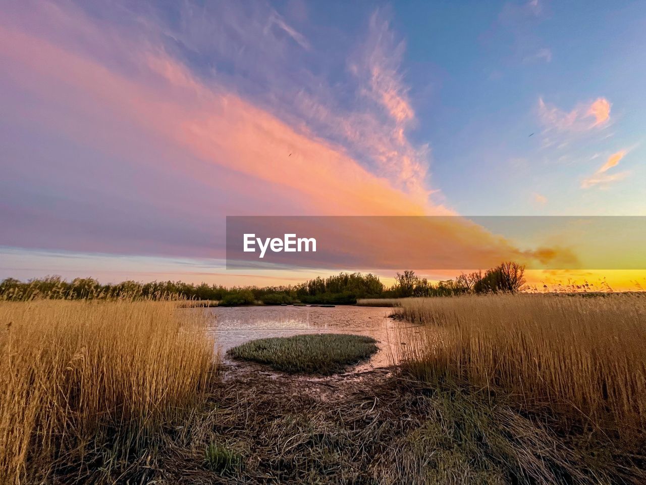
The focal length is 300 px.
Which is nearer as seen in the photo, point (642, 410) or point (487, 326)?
point (642, 410)

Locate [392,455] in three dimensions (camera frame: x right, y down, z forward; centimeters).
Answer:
(82, 252, 353)

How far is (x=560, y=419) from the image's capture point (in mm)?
4266

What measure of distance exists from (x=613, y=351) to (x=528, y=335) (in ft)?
3.52

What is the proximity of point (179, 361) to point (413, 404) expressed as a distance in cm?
381

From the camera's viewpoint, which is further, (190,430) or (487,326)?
(487,326)

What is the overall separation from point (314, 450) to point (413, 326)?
548cm

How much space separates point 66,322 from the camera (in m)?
4.47

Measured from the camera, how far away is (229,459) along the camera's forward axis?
11.0ft

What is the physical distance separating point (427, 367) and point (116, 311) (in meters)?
5.59

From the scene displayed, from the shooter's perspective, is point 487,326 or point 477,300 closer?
point 487,326

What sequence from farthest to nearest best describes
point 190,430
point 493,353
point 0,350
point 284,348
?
point 284,348, point 493,353, point 190,430, point 0,350

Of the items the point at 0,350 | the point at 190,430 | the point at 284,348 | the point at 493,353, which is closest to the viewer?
the point at 0,350

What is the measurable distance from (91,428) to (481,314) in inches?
279

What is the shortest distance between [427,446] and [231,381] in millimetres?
3721

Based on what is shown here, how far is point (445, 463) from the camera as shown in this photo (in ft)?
11.1

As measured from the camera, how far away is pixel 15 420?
292 centimetres

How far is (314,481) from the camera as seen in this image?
3.16m

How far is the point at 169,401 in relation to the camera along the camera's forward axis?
13.9 feet

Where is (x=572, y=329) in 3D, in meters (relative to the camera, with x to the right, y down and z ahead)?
(4.13, 1.44, 4.95)

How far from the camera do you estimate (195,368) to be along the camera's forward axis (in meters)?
5.10

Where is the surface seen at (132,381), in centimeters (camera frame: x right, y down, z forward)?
(-243, 176, 379)

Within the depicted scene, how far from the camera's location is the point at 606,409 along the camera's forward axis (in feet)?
14.4
